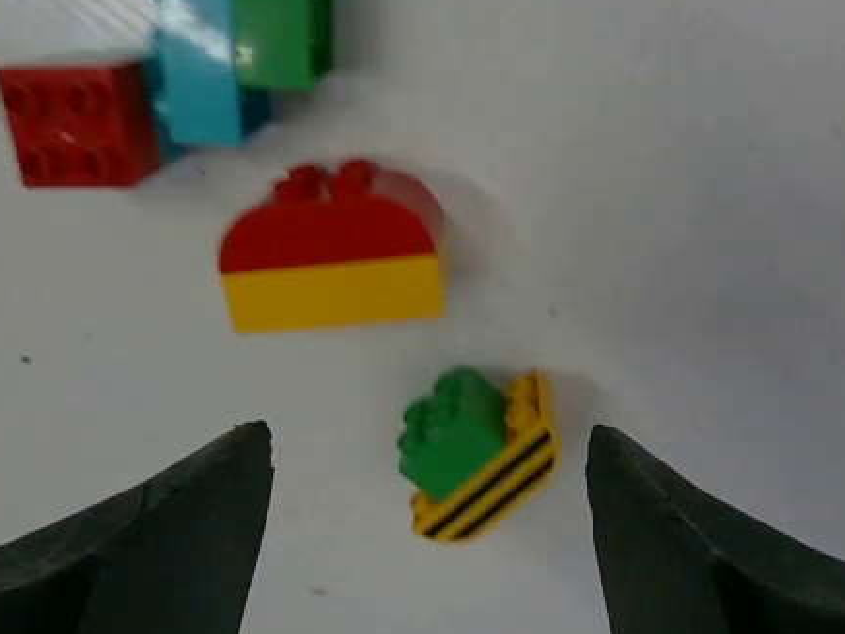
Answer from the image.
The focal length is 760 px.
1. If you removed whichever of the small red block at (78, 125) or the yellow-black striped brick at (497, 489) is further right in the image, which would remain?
the small red block
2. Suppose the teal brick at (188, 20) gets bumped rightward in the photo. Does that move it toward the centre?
yes
